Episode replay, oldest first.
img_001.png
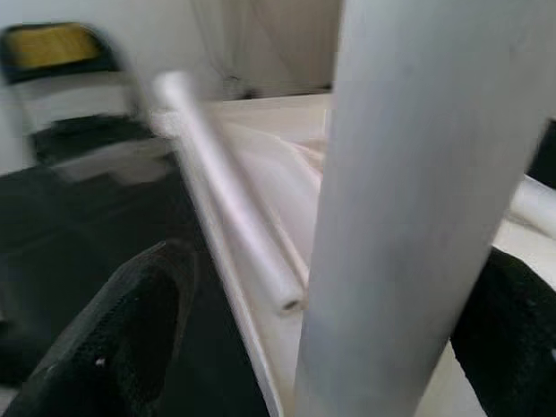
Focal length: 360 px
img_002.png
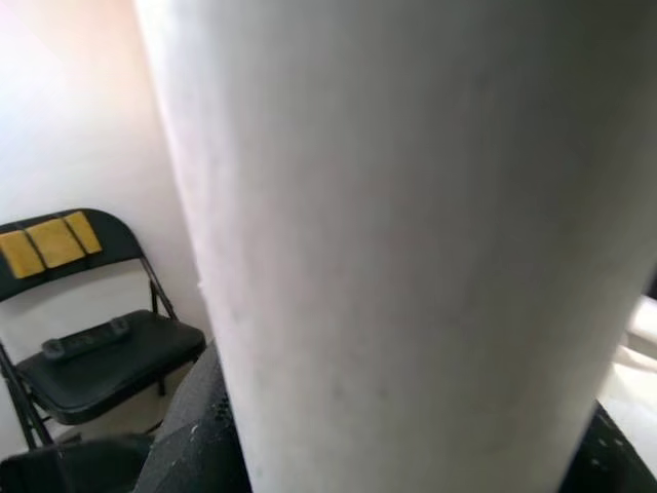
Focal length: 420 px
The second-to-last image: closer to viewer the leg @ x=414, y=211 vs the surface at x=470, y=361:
leg @ x=414, y=211
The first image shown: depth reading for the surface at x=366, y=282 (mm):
62
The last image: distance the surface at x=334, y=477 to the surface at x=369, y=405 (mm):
14
